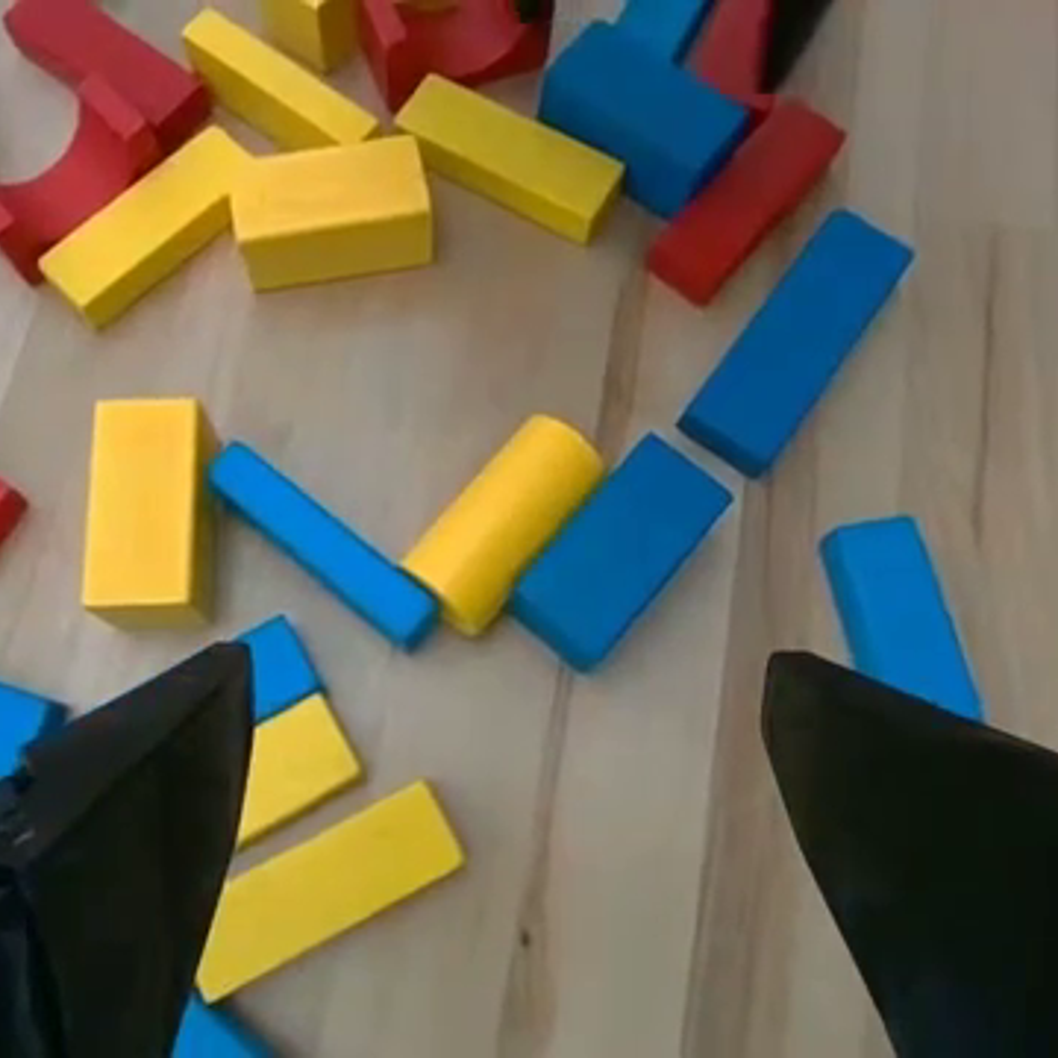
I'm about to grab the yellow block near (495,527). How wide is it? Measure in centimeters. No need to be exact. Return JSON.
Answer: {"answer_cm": 3}
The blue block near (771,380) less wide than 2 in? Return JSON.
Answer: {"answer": true}
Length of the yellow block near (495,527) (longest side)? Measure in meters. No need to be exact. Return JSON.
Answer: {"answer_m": 0.06}
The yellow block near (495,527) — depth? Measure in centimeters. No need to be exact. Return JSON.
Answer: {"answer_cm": 26}
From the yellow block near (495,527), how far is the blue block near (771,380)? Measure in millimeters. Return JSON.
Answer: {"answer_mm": 100}
